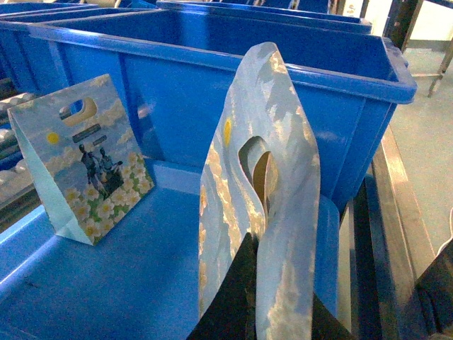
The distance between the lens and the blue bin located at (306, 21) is 57.9 cm.
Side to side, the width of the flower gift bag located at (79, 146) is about 12.0 cm.
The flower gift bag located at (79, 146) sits 28.5 cm from the camera.
